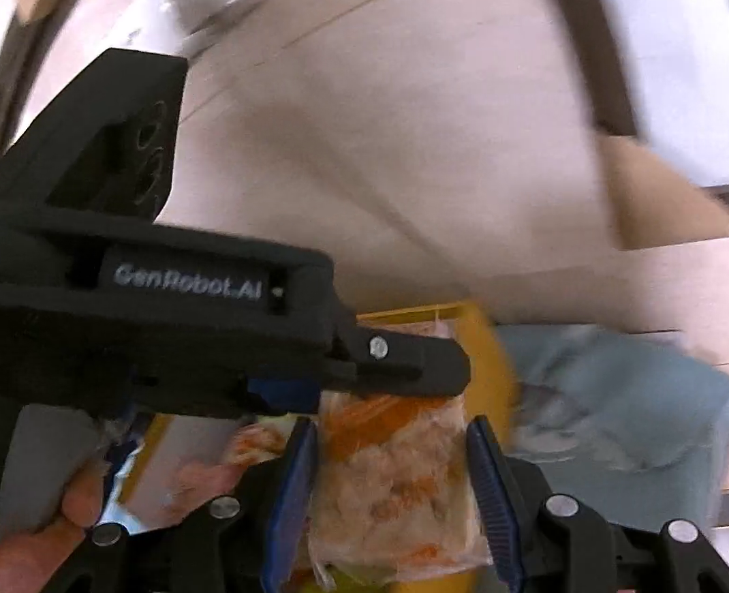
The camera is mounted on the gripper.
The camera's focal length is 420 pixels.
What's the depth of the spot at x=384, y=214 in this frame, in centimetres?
37.0 cm
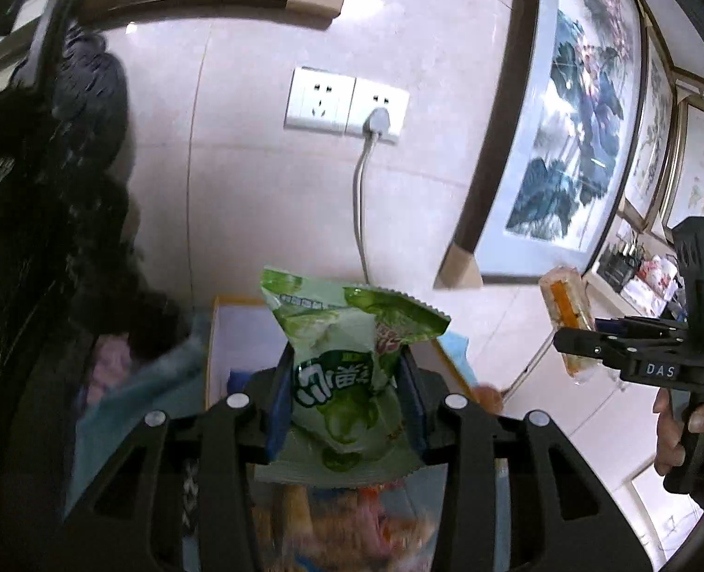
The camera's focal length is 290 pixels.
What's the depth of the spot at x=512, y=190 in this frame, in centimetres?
46.9 cm
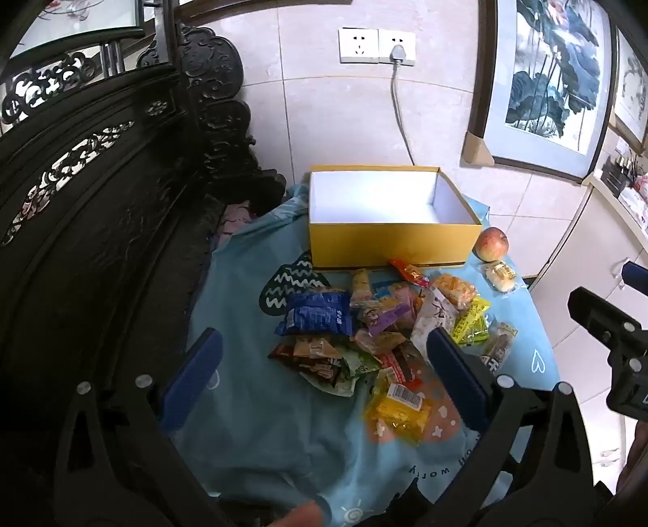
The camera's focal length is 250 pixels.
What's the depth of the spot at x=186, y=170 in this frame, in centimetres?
45.3 cm
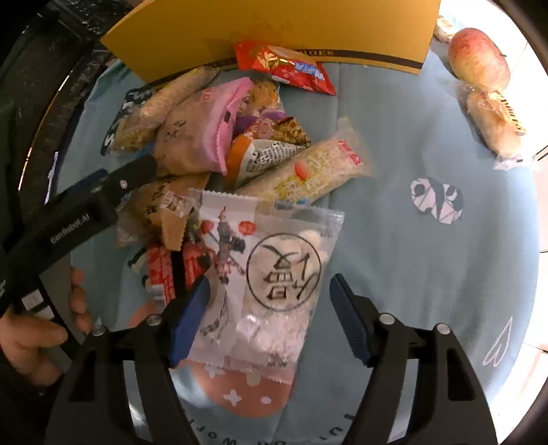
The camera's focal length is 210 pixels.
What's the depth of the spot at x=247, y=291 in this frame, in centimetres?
10.4 cm
